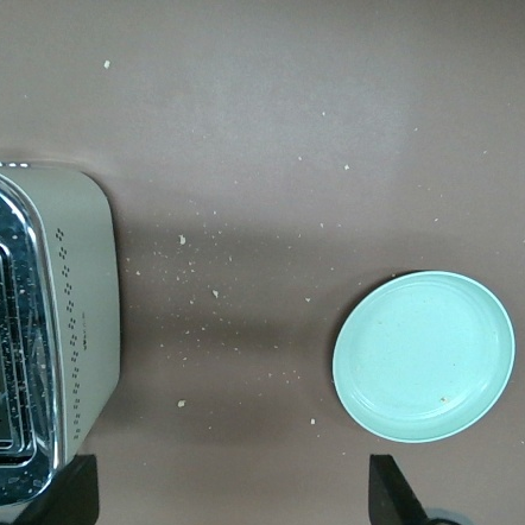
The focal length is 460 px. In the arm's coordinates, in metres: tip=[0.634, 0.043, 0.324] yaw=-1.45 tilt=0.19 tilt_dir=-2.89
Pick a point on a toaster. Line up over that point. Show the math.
Toaster: at (0, 305)
Where the gripper would land: (245, 262)
Error right in the picture ~ -0.155 m
Error up in the picture ~ 0.017 m, ignoring height (the point only appears below the landing spot because of the viewpoint)
Picture right, in the arm's axes = (cos(yaw), sin(yaw)) = (cos(-1.45), sin(-1.45)) = (0.121, -0.993)
Picture up, in the arm's axes = (-sin(yaw), cos(yaw)) = (0.993, 0.121)
Move = error right * picture right + error up * picture up = -0.155 * (0.121, -0.993) + 0.017 * (0.993, 0.121) = (-0.002, 0.156) m
Goal = tip + move = (0.634, 0.043) + (-0.002, 0.156) = (0.632, 0.199) m
Distance to move = sqrt((-0.002)**2 + 0.156**2) = 0.156 m
Already lined up (within 0.02 m)? 0.156 >= 0.02, so no
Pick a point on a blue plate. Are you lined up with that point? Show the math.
Blue plate: at (424, 349)
Where the gripper would land: (245, 262)
Error right in the picture ~ 0.196 m
Error up in the picture ~ -0.102 m
Picture right, in the arm's axes = (cos(yaw), sin(yaw)) = (cos(-1.45), sin(-1.45)) = (0.121, -0.993)
Picture up, in the arm's axes = (-sin(yaw), cos(yaw)) = (0.993, 0.121)
Move = error right * picture right + error up * picture up = 0.196 * (0.121, -0.993) + (-0.102) * (0.993, 0.121) = (-0.078, -0.207) m
Goal = tip + move = (0.634, 0.043) + (-0.078, -0.207) = (0.556, -0.164) m
Distance to move = sqrt((-0.078)**2 + (-0.207)**2) = 0.221 m
Lined up (within 0.02 m)? 0.221 >= 0.02, so no
